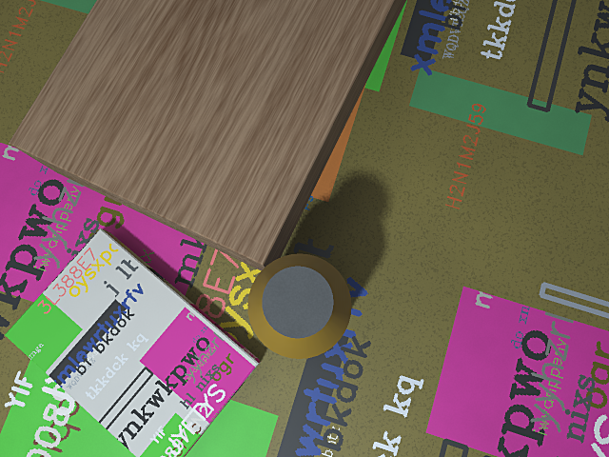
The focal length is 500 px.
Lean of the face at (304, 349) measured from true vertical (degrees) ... 29
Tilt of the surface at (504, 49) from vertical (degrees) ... 90
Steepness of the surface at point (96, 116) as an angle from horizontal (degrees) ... 0
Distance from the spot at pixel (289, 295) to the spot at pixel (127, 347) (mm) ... 139
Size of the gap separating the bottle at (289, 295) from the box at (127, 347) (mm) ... 15
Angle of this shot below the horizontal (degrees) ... 79
